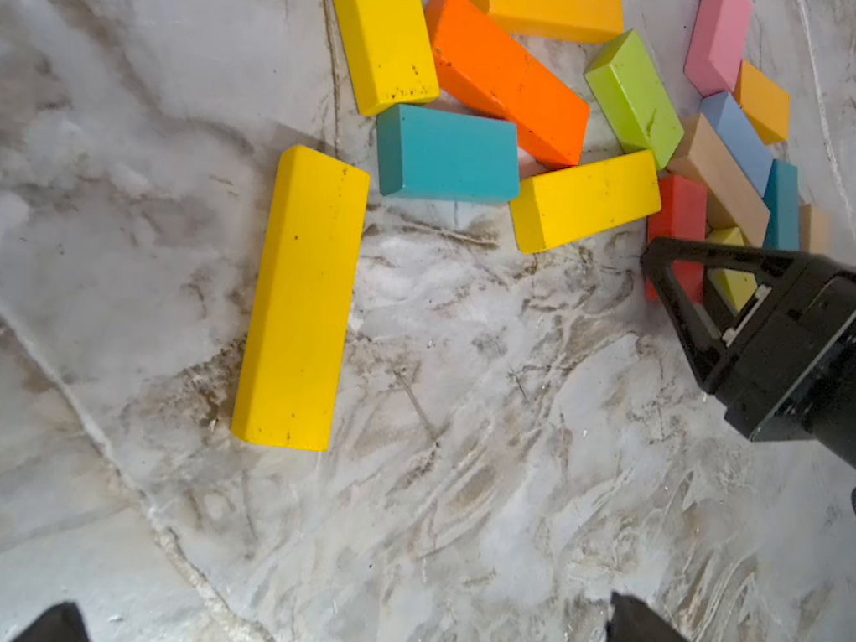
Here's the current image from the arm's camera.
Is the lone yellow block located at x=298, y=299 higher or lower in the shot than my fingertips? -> higher
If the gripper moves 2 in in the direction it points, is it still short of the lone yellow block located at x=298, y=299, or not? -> yes
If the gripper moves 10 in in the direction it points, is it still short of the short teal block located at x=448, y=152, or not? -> no
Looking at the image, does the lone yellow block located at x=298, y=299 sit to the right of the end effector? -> no
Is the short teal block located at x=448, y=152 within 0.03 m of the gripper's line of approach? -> no
